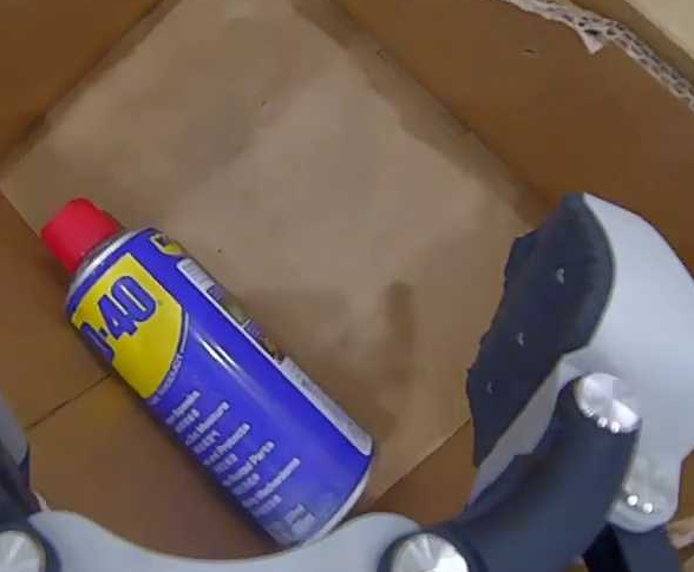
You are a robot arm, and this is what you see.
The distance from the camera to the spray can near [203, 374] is 25 cm.
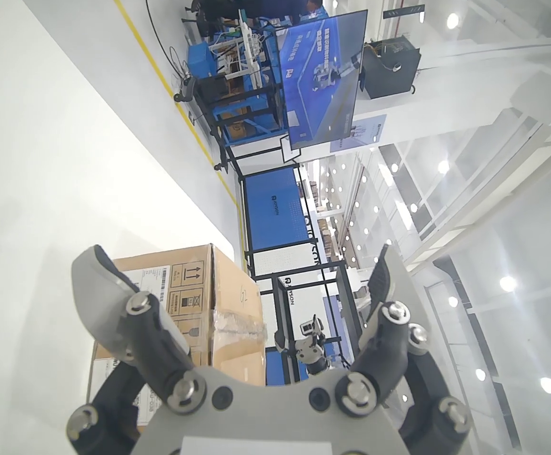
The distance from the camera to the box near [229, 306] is 35 cm.
